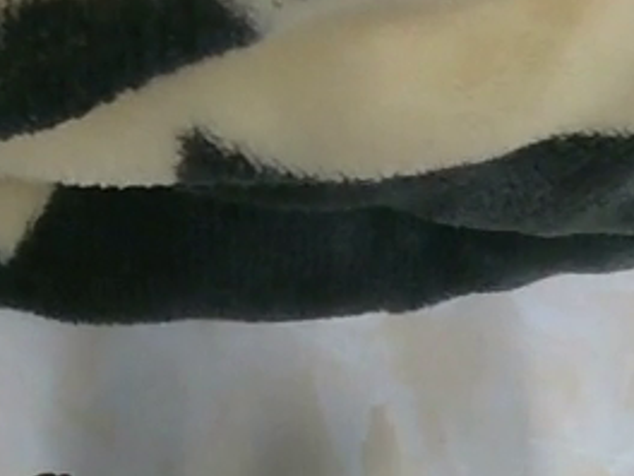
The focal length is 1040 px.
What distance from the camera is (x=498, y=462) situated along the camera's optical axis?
8.07 inches

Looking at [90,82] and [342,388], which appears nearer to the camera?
[90,82]

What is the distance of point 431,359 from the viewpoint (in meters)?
0.206

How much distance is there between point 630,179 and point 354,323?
0.079 m

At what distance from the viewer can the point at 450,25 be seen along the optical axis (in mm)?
105

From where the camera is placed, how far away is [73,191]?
166 mm

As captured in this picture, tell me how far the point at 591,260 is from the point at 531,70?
10.1 centimetres

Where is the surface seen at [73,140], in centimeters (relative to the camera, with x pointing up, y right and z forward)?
(1.1, -2.7, 12.1)

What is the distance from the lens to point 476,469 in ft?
0.668

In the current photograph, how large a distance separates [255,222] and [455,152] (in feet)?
0.192

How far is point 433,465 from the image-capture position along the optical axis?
7.95 inches

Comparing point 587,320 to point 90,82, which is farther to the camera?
point 587,320

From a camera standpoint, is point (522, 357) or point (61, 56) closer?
point (61, 56)

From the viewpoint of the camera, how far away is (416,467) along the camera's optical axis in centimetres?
20.1

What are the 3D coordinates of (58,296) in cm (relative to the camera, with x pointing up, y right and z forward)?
(-1.0, -4.3, 17.7)

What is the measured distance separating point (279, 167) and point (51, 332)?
85 mm

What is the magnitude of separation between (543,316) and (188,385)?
0.075 m

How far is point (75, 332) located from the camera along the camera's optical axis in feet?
0.629

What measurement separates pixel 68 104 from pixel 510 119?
0.047 meters

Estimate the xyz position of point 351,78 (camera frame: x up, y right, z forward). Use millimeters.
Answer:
(16, 4, 109)

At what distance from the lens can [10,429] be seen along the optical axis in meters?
0.185
